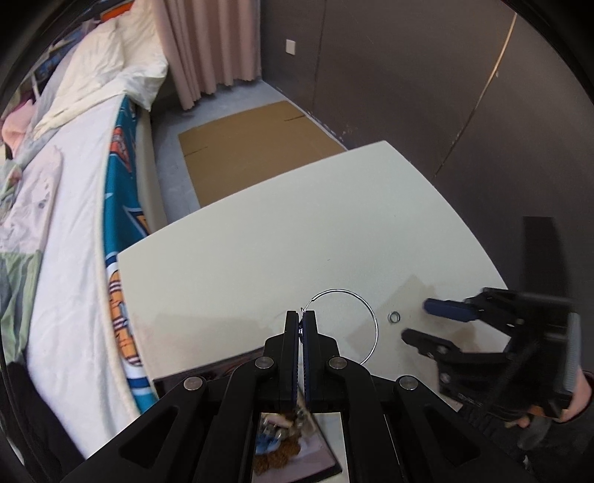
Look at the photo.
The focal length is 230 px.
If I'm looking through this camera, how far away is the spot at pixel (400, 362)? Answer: 19.7cm
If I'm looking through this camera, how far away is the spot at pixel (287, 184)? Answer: 28.1cm
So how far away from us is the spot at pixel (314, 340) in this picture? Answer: 9.8cm
